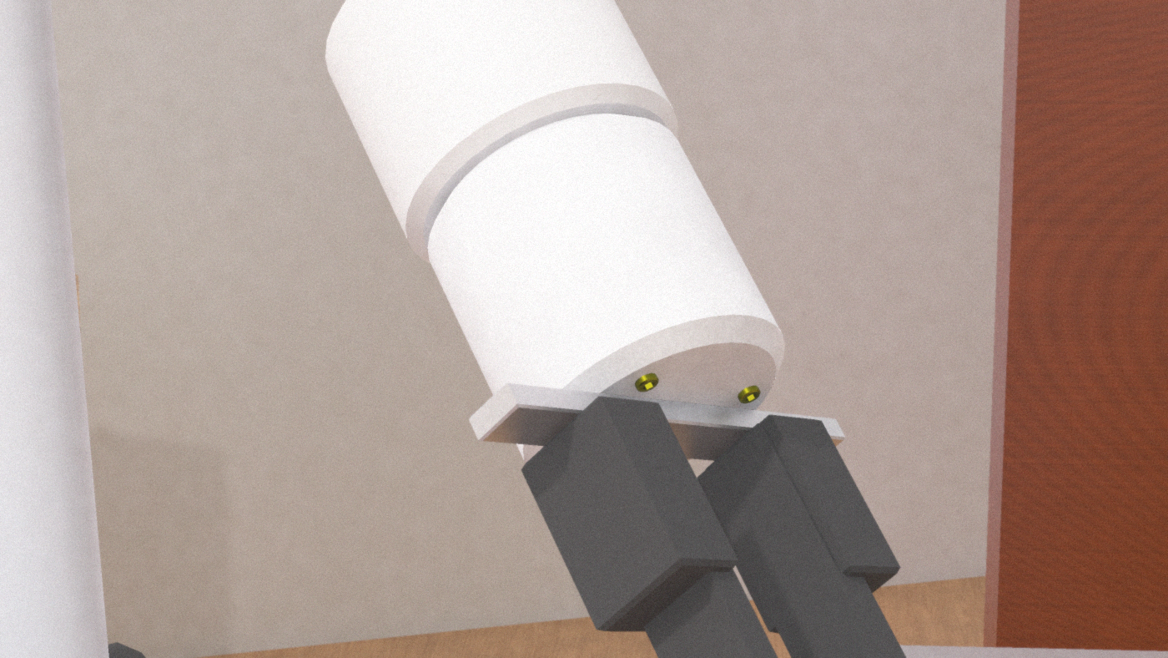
Compare the depth of the point at (415, 562) and the point at (1033, 573); which is closer to the camera? Return JSON.
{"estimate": "point at (1033, 573)"}
If you stretched a string from the point at (174, 444) straight to the point at (184, 412), how long would it be? Report lengths in centimetres. Return JSON.
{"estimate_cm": 4}
I need to know if the point at (210, 118) is closer than 200 cm to the camera. Return JSON.
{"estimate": false}
Find the depth of the point at (184, 412). Report lengths in centimetres. Return JSON.
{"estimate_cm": 334}
